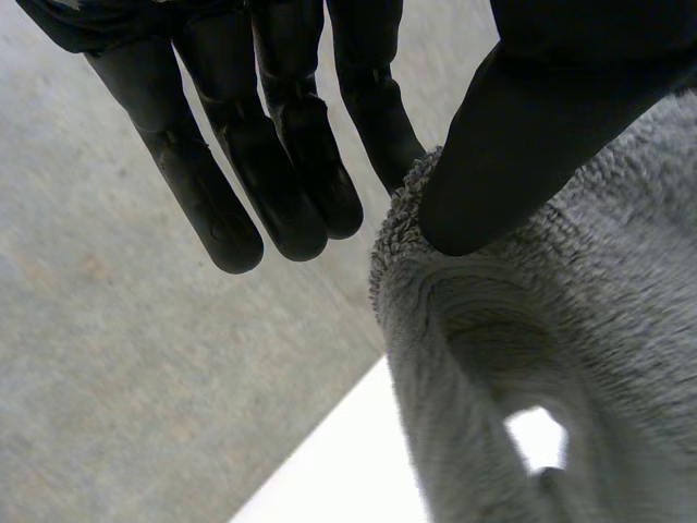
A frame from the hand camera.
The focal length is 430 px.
Point [5, 366] sits 0.544 meters from the camera.
Along the camera's viewing axis, point [58, 388] is 0.563 meters out.
Of point [26, 172] and point [260, 451], the more remote from the camera is point [260, 451].
